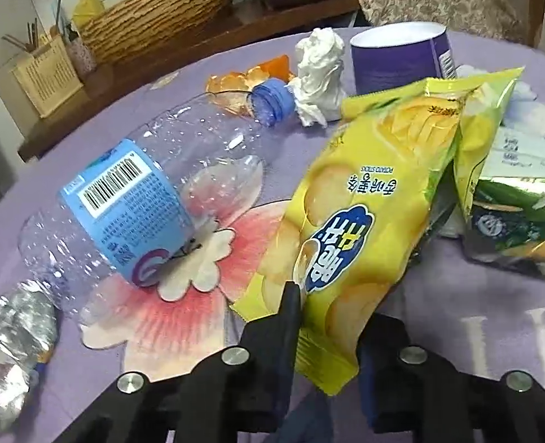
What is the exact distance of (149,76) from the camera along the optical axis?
582 millimetres

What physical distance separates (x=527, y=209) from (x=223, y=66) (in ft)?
1.29

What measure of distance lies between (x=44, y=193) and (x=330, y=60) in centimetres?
34.1

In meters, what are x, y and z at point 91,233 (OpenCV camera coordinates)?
(-0.084, 0.007, 0.145)

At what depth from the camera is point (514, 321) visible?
113 mm

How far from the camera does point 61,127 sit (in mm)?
599

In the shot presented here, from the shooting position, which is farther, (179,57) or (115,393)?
(179,57)

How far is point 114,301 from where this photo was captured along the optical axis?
19.3 centimetres

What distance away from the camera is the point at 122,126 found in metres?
0.38

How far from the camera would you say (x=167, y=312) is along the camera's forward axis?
0.574 feet

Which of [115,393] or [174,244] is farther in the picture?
[174,244]

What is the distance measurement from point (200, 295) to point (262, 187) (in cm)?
8.1

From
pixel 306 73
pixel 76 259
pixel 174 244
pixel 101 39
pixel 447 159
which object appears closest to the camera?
pixel 447 159

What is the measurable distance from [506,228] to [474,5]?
30.98 inches

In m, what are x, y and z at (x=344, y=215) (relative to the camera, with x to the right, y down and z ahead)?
(0.022, -0.002, 0.104)

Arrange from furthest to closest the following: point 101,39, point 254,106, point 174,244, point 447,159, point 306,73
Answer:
point 101,39 > point 254,106 > point 306,73 > point 174,244 > point 447,159

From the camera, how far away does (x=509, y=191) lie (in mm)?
100

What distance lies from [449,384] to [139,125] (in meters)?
0.38

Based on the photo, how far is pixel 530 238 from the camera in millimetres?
104

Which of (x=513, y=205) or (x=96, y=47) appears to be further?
(x=96, y=47)

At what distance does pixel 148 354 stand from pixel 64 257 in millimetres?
64

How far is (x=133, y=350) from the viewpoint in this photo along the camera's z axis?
6.47 inches

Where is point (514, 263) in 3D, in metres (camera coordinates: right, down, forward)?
(0.102, 0.019, 0.121)
